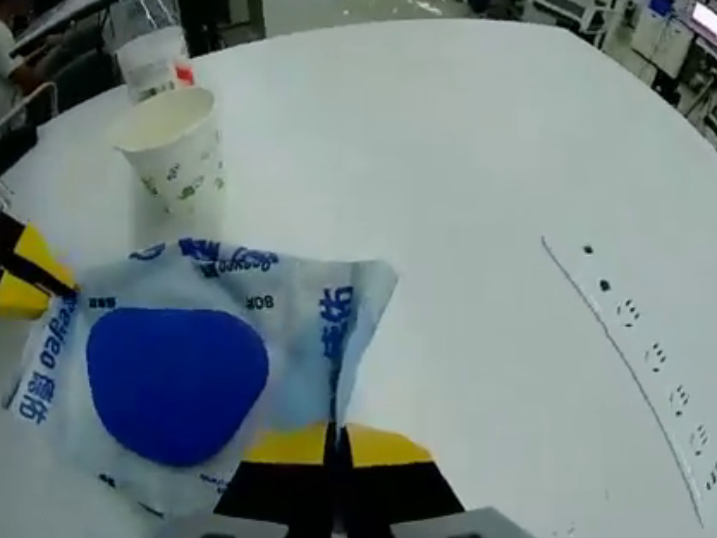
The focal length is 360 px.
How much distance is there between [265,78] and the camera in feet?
1.250

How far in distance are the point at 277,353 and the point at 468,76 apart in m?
0.414

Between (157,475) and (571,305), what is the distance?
10.89 inches

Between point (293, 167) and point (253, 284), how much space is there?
142 mm

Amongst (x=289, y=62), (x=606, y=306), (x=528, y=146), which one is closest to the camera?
(x=606, y=306)

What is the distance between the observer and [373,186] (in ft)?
0.913

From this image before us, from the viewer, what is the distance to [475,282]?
0.233 metres

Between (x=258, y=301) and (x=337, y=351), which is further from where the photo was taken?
(x=258, y=301)

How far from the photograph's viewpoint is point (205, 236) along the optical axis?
0.246 metres

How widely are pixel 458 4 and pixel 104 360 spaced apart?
13.169 ft

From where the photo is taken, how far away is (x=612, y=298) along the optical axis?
0.230 meters

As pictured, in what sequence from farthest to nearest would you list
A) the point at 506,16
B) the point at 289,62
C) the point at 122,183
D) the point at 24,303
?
the point at 506,16 → the point at 289,62 → the point at 122,183 → the point at 24,303

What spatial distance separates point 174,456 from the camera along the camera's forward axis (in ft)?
0.449

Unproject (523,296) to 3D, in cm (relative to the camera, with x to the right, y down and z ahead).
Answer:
(11.2, 1.8, 22.8)

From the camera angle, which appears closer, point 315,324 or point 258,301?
point 315,324

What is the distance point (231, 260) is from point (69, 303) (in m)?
0.115

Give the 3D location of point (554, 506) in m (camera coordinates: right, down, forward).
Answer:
(0.114, 0.134, 0.152)

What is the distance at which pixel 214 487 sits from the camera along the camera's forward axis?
13.7cm

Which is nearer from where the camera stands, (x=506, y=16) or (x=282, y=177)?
(x=282, y=177)

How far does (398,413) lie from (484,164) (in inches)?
8.92

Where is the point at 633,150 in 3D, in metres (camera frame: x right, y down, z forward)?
(0.359, -0.152, 0.353)

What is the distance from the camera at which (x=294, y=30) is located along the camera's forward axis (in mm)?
1602

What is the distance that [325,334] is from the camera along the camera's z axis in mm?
146
